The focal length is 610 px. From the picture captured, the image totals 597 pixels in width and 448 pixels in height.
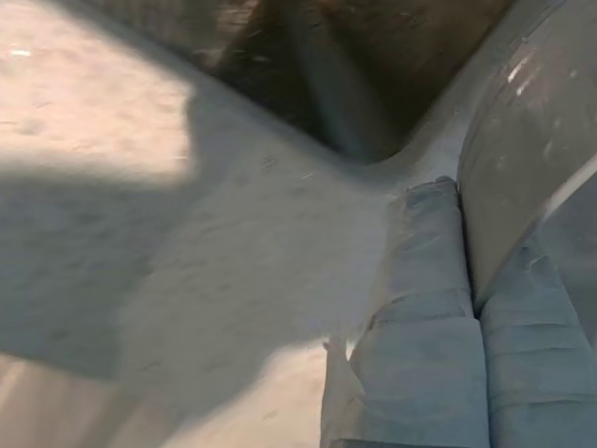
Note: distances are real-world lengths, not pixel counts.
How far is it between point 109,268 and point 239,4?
0.09 metres

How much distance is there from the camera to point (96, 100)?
0.18 meters

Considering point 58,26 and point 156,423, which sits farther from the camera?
point 156,423

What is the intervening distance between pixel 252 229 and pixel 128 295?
4.4cm

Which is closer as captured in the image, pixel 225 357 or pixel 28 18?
pixel 28 18

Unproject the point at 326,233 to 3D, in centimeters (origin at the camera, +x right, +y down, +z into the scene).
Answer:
(1.0, 0.3, 20.8)

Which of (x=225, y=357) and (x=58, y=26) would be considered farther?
(x=225, y=357)

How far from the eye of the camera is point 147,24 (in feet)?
0.57

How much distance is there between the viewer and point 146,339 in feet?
0.70

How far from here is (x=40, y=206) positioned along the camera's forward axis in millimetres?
186

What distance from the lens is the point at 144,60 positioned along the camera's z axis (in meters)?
0.18

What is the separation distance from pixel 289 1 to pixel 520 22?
77 mm

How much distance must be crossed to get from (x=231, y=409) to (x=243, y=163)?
0.10 metres

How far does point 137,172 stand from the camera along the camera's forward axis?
186 mm

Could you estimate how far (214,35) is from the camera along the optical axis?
17.8 centimetres

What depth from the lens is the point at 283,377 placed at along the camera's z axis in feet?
0.77

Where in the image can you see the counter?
(28, 122)

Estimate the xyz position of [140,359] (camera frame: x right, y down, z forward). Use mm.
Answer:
(-52, 46, 218)
